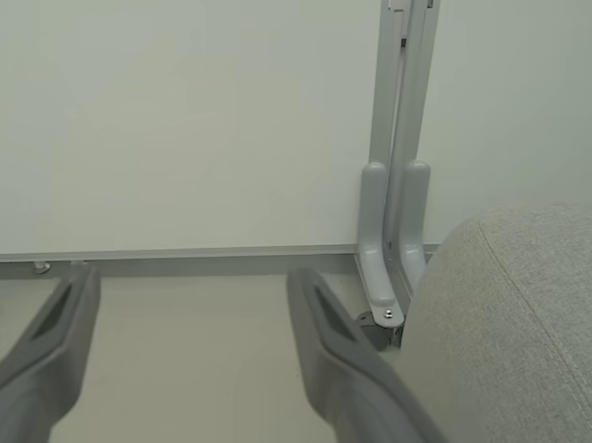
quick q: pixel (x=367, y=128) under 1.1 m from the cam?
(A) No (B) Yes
B
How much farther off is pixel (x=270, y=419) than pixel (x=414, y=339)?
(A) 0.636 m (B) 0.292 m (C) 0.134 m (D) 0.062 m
C
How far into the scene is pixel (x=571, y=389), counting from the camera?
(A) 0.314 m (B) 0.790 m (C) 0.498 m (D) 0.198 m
A
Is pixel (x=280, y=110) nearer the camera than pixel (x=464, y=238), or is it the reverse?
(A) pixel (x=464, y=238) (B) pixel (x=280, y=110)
A
